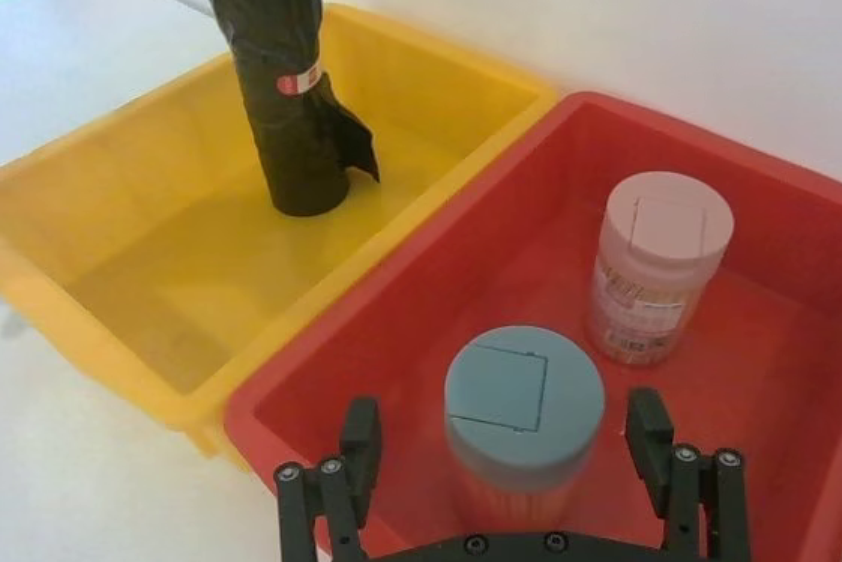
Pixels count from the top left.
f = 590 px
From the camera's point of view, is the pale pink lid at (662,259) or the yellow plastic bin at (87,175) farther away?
The yellow plastic bin

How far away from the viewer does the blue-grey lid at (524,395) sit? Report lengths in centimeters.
17.9 centimeters

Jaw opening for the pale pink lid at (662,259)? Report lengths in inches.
1.9 inches

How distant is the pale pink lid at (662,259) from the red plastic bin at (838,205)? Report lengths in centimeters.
10.1 centimeters

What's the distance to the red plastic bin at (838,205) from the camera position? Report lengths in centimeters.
25.9 centimeters

